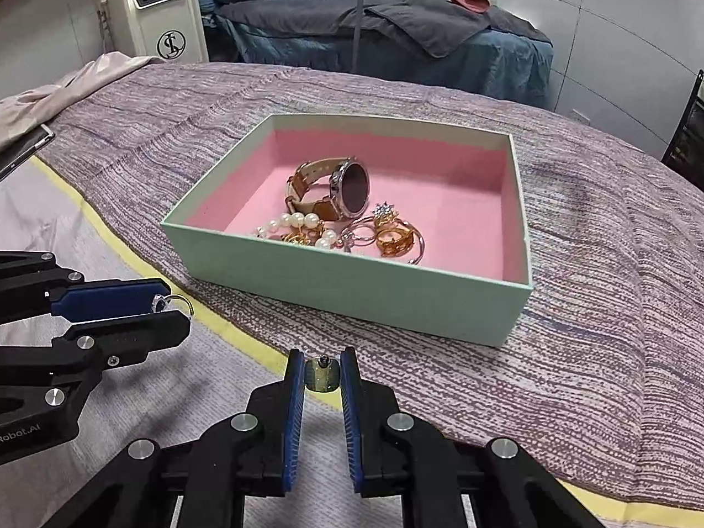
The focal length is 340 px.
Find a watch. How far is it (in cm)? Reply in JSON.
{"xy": [347, 184], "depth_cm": 22.1}
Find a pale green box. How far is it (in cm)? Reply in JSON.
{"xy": [396, 294], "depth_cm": 15.2}
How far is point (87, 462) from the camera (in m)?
0.12
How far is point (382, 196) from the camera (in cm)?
24.7
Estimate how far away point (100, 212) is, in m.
0.26
